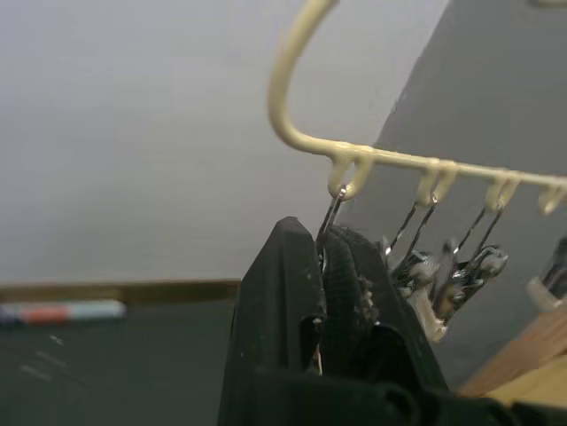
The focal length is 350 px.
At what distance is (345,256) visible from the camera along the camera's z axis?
0.077 m

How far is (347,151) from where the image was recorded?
0.343ft

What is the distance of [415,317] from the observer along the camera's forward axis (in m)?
0.068

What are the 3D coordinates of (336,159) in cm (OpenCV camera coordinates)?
(1.7, -1.6, 10.5)

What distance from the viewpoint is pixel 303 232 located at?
3.26 inches

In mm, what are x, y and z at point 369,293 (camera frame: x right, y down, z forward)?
(17, 15, 68)

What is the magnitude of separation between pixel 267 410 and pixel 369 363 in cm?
2.7

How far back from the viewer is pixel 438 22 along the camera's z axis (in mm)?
872

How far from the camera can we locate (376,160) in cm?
11.3

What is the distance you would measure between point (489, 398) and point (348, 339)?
2.4cm

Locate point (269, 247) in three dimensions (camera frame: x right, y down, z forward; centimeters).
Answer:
(-0.2, 0.8, 8.0)

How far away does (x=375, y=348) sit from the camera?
0.064 meters

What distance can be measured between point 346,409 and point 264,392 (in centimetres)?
1.1

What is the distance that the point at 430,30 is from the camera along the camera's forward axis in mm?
927

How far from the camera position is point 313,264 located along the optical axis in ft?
0.236
